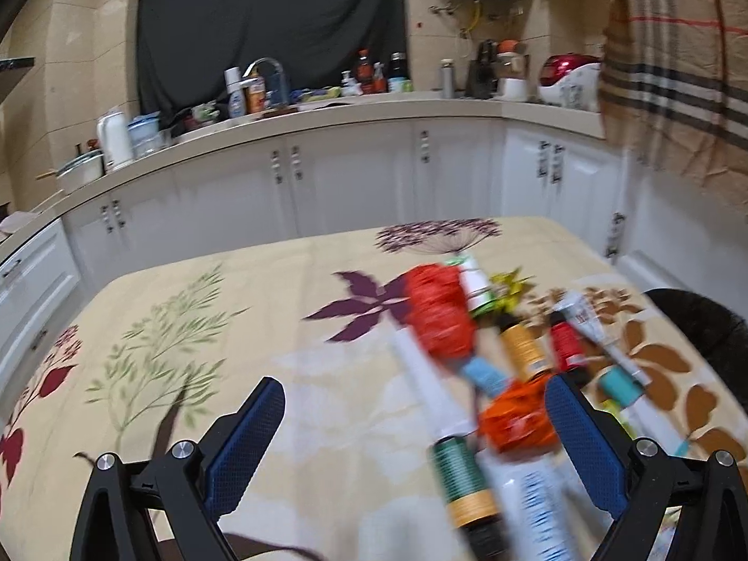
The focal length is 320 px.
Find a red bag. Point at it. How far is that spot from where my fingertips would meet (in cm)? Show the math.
Where the fingertips would meet: at (413, 374), depth: about 13.1 cm
Red bag: at (440, 318), depth: about 23.1 cm
Ahead = object depth - fingertip depth = 23.1 - 13.1 = 10.0 cm
Right of the fingertips: about 1.9 cm
Down from the fingertips: about -1.5 cm
Total distance = sqrt(ahead^2 + right^2 + down^2) = sqrt(10.0^2 + 1.9^2 + (-1.5)^2) = 10.3 cm
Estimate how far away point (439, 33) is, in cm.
126.4
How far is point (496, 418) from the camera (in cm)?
16.1
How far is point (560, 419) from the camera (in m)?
0.10
